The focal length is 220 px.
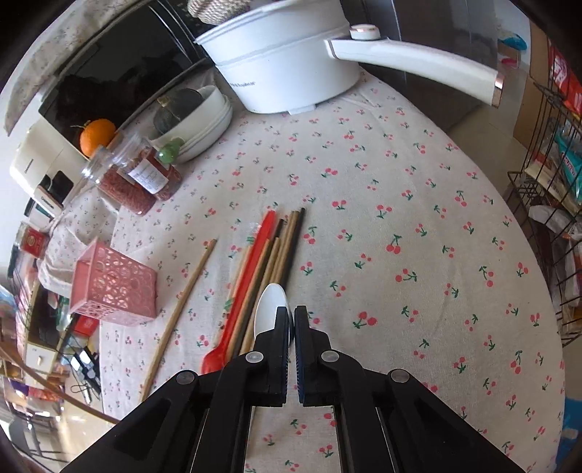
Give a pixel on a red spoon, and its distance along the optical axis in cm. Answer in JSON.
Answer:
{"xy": [247, 274], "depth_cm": 20.3}

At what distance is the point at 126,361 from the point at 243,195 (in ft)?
0.909

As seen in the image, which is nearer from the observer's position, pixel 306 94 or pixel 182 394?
pixel 182 394

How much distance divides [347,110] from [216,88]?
219 mm

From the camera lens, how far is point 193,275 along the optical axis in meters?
0.227

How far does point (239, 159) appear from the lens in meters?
0.285

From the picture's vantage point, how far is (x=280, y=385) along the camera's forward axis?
0.069m

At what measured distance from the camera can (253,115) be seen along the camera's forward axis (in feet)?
1.083

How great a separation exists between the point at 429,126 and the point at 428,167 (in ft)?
0.252

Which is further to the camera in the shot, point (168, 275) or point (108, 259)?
point (168, 275)

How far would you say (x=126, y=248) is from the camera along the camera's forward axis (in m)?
0.310

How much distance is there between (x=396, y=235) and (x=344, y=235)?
0.149 ft

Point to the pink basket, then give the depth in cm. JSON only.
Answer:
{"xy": [113, 287], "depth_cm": 18.1}

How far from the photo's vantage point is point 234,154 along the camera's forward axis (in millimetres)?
296

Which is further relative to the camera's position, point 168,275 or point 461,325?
point 168,275

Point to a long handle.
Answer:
(418, 69)

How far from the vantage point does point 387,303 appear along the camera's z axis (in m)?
0.155

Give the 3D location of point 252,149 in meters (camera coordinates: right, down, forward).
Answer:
(-0.056, -0.149, 0.286)

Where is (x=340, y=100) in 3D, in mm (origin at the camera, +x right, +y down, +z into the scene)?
(71, -232, 272)

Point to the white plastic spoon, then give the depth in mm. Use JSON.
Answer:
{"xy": [269, 306], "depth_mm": 130}

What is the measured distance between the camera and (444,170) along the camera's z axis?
0.583 ft
